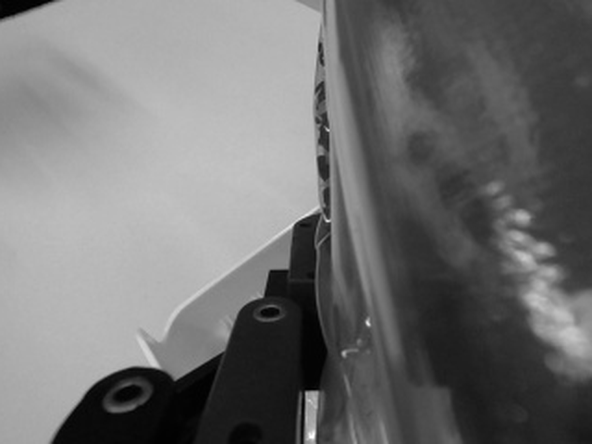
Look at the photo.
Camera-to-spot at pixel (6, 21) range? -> Around 53.4 centimetres.
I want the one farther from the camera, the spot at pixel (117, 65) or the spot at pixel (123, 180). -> The spot at pixel (117, 65).
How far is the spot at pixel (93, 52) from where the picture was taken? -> Around 48.1 centimetres.
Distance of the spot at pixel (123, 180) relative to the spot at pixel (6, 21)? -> Around 35.5 centimetres.
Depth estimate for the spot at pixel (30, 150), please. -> Around 38.8 centimetres.
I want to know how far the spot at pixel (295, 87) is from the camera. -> Around 42.4 centimetres.
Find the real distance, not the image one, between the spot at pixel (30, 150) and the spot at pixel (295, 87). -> Around 26.0 centimetres.
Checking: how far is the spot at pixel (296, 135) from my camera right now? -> Around 38.2 centimetres.
